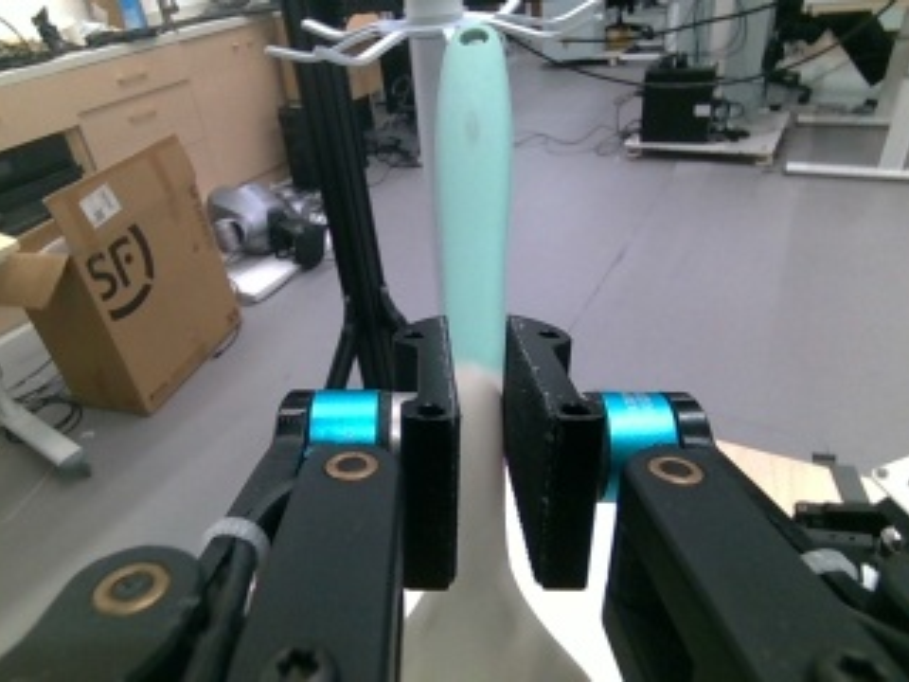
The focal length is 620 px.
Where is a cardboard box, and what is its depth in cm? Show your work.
Position in the image: (123, 291)
Endpoints: (52, 353), (201, 204)
Apparent size = sqrt((201 - 52)^2 + (353 - 204)^2) = 211 px
True size: about 61.0 cm
Distance from the camera = focal length * true size / apparent size = 620 * 61.0 / 211 = 179.2 cm
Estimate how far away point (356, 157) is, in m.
1.301
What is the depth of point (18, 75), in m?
2.149
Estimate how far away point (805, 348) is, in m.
1.677
